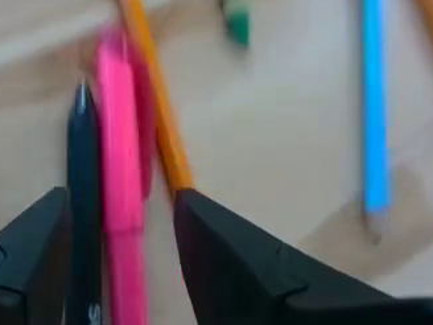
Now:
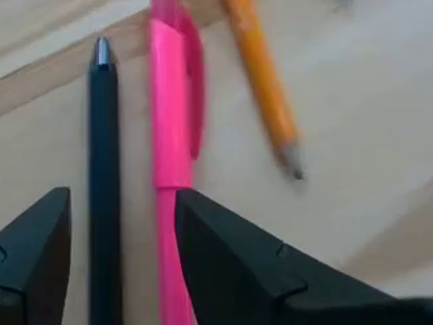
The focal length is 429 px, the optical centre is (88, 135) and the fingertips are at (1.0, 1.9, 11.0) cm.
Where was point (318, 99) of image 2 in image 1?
[218, 154]
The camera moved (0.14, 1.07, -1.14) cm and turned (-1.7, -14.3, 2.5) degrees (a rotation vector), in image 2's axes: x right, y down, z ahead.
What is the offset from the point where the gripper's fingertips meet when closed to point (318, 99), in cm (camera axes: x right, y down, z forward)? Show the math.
Same point in image 1: (218, 154)
Lens distortion: small
Without the rotation = (218, 154) rotated by (1.7, 14.3, -2.5) degrees = (348, 134)
Disparity in y = 134 - 99 = 35 px
Pixels from centre = 134 - 135 = -1 px
Depth = (focal length · move down - pixels from centre · move ahead) / disparity = (429 · 1.07 - (-1) · (-1.14)) / 35 = (459.03 - 1.14) / 35 = 457.89 / 35 = 13.1 cm
Right of the camera = (x - centre x) · depth / focal length = (318 - 88) · 13.1 / 429 = 7.0 cm
Down from the camera = (y - centre y) · depth / focal length = (99 - 135) · 13.1 / 429 = -1.1 cm
Offset = (right, down, depth) - fingertips = (7.0, -1.1, 13.1) - (1.0, 1.9, 11.0) = (6.0, -3.0, 2.1) cm
Would closing now pinch that exact spot? no
